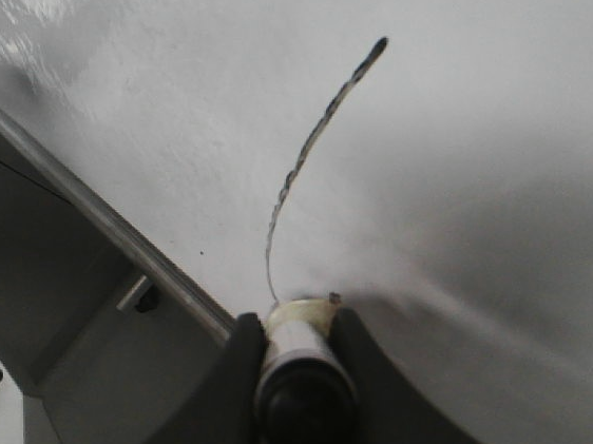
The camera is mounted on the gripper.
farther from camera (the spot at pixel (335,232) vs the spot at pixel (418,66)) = the spot at pixel (335,232)
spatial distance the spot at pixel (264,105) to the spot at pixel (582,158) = 4.1 inches
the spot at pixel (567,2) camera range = 4.5 inches
